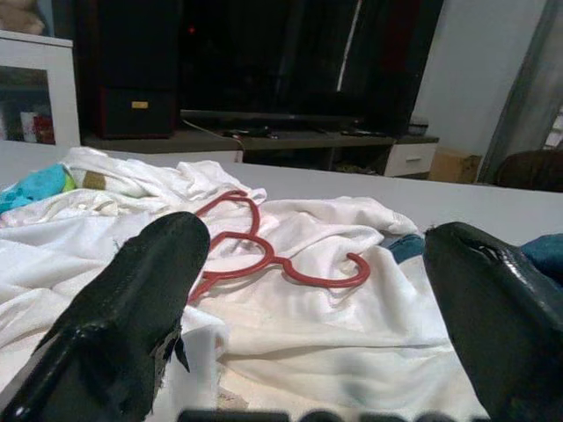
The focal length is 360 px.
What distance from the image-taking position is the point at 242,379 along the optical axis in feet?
0.68

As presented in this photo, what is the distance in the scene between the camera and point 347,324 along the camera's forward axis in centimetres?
23.6

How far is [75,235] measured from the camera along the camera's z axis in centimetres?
22.4

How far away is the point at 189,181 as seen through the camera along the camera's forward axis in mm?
501

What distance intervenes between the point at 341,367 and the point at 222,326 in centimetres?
7.6

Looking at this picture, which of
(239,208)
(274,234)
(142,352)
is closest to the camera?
(142,352)

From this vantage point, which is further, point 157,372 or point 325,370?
point 325,370

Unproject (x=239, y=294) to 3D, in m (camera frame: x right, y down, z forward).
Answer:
(-0.034, 0.066, 0.273)

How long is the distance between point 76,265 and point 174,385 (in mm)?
97

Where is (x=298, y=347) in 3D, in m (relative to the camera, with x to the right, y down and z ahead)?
(0.009, 0.087, 0.222)

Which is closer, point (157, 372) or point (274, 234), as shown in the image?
point (157, 372)

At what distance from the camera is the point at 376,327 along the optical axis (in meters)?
0.23

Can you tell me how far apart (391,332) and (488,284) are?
0.551 feet

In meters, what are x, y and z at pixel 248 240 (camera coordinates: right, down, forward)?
(-0.035, 0.031, 0.352)

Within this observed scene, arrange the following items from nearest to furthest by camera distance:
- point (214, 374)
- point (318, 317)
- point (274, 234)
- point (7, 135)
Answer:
point (214, 374), point (318, 317), point (274, 234), point (7, 135)

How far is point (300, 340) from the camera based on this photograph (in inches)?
8.78

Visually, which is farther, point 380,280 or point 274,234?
point 274,234

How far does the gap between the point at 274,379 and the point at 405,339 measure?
0.08m

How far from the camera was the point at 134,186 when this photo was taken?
1.366 ft

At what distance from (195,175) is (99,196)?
168mm

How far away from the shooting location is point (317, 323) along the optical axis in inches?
9.43

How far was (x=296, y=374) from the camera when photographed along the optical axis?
8.15 inches

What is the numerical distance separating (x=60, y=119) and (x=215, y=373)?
1.14 metres
